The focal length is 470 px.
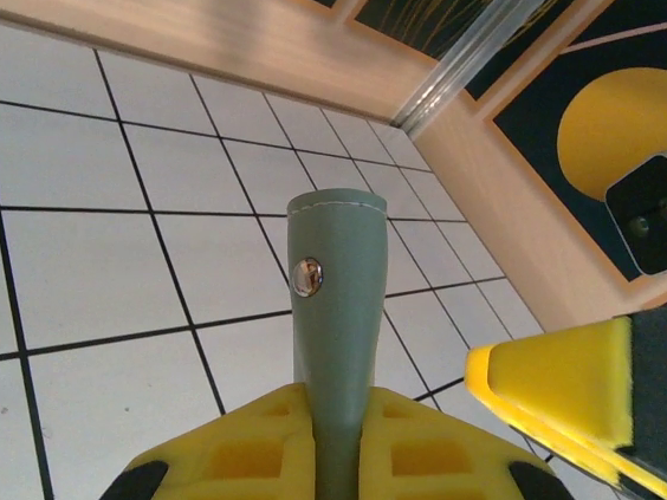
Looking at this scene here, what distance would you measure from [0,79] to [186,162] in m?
0.148

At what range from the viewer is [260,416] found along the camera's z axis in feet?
0.258

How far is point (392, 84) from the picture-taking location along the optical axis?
0.743 metres

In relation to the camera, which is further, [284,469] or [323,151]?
[323,151]

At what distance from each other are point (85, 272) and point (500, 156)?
0.629 meters

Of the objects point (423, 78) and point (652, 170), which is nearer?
point (652, 170)

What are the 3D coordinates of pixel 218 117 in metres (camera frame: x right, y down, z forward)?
(-0.121, -0.139, 0.483)

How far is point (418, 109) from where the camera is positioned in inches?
31.56

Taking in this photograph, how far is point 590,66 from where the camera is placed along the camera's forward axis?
64.5 centimetres

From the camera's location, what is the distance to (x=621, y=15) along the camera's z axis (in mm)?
618

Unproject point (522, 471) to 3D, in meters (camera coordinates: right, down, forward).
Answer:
(0.025, 0.030, 0.064)

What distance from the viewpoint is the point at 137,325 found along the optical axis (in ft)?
0.955

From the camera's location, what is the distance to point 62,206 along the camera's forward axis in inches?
12.15

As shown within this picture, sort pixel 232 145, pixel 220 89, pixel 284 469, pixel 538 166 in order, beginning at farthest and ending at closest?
pixel 538 166
pixel 220 89
pixel 232 145
pixel 284 469

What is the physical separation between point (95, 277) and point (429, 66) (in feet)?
2.088

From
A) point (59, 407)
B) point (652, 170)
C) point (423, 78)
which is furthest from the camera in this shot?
point (423, 78)

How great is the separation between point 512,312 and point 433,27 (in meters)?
0.423

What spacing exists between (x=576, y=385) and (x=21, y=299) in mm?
275

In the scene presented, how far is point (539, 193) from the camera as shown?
0.695 m

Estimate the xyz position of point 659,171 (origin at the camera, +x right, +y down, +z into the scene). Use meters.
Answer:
(0.122, -0.029, 0.177)

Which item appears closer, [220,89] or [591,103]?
[220,89]

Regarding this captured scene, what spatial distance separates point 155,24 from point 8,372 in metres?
0.385

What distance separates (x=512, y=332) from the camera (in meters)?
0.581
